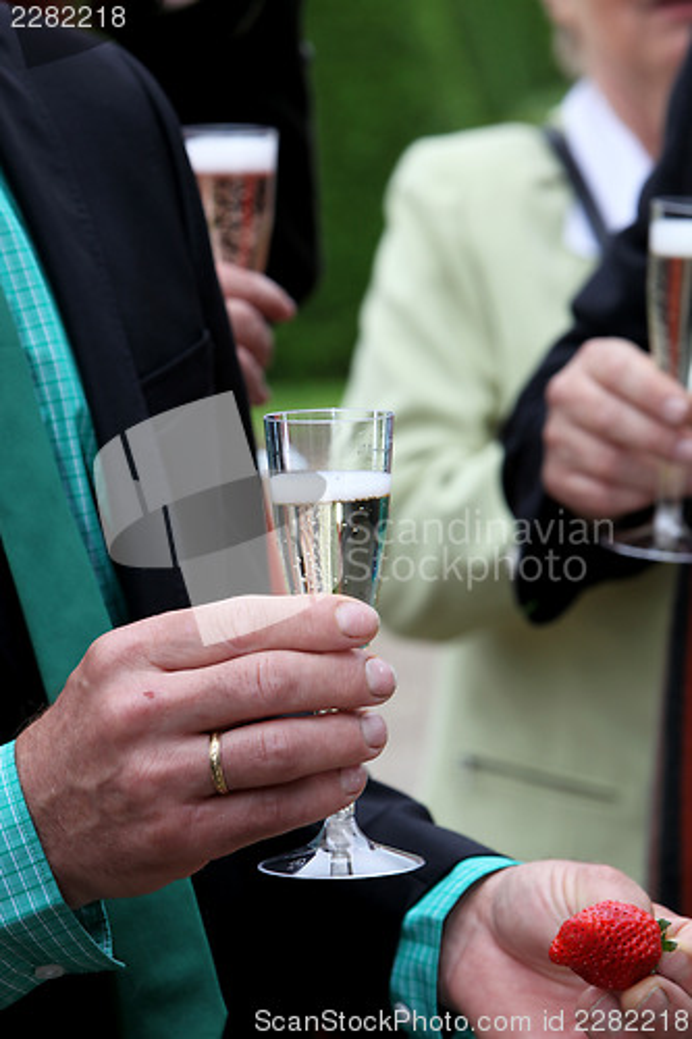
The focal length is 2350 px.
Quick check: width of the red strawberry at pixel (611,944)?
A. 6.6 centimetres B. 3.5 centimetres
B.
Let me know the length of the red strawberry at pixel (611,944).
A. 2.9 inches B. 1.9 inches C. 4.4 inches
B.
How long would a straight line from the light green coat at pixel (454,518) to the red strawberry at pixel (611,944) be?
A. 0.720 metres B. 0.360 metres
A.
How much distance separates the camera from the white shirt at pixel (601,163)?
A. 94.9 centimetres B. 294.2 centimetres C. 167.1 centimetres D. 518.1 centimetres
C.
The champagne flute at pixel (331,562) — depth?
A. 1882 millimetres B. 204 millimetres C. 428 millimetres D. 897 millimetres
D.
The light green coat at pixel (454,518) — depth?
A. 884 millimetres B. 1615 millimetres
B.
